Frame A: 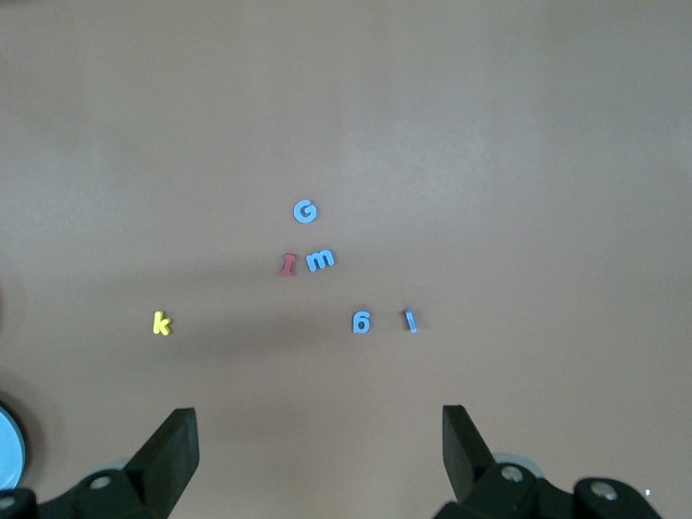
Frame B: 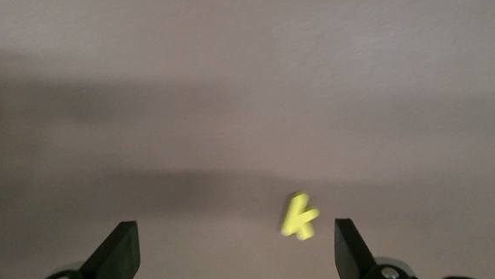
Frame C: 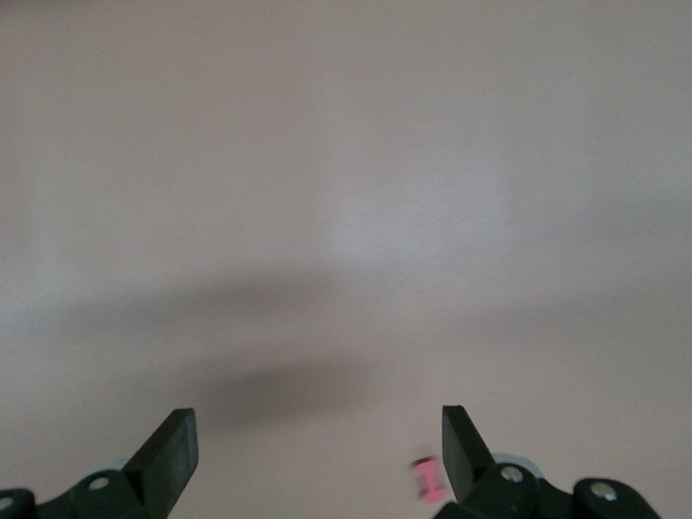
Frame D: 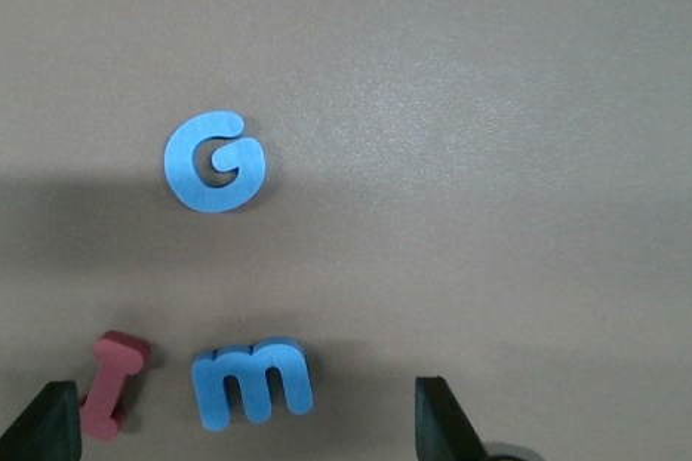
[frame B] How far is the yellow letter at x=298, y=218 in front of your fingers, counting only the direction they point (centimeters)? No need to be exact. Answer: 10 centimetres
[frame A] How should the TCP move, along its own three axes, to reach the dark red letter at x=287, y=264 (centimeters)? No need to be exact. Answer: Left: 7 centimetres / up: 0 centimetres / forward: 44 centimetres
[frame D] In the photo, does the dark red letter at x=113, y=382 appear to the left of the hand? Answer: Yes
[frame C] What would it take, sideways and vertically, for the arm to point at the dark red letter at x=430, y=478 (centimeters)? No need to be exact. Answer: Right: 7 centimetres / down: 12 centimetres
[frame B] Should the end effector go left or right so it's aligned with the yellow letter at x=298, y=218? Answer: Right
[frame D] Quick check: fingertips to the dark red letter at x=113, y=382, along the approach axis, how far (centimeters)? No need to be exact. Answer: 2 centimetres
